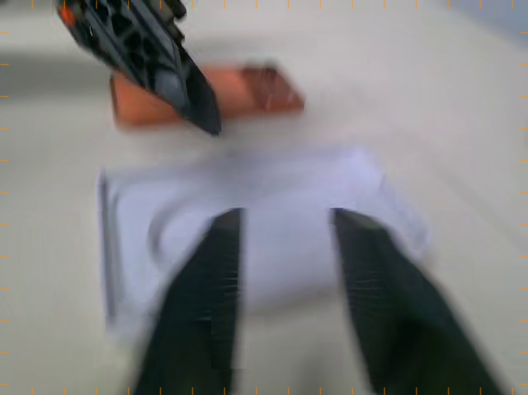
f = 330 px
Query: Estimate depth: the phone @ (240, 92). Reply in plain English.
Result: I'd say 0.304 m.
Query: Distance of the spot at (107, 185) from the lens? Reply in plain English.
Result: 0.215 m.
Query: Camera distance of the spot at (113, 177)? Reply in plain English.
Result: It's roughly 0.221 m from the lens.
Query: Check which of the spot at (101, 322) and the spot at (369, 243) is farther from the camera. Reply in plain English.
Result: The spot at (101, 322) is the farther one.
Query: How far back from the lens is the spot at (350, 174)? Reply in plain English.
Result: The spot at (350, 174) sits about 0.262 m away.
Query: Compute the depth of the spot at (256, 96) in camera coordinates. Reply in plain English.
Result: Estimated at 0.303 m.
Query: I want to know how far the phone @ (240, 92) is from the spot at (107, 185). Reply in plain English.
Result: Just about 0.151 m.
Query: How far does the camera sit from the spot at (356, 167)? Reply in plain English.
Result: I'd estimate 0.269 m.
